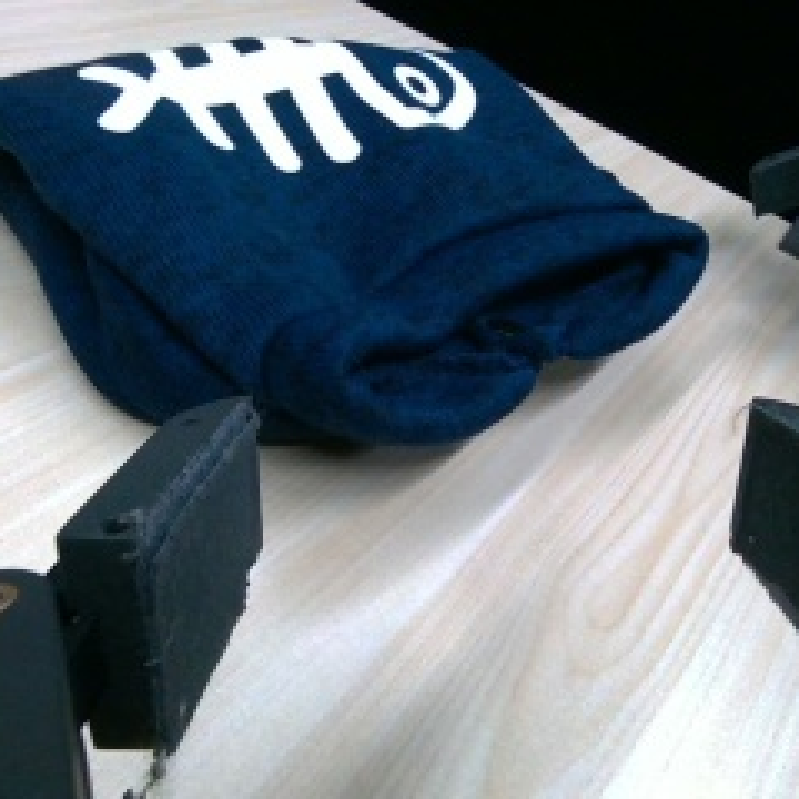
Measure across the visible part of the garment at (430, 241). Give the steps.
Physical size ~ 21.0 cm
Opposite edges: (21, 241), (704, 241)
Apparent size = 704 - 21 = 683 px
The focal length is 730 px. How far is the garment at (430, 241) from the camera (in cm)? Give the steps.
Distance = focal length * physical size / apparent size = 730 * 21.0 / 683 = 22.4 cm
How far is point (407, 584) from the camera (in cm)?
17.4
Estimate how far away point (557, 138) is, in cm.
28.2
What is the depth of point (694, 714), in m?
0.168
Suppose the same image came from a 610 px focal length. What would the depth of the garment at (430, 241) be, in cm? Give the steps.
Distance = focal length * physical size / apparent size = 610 * 21.0 / 683 = 18.8 cm
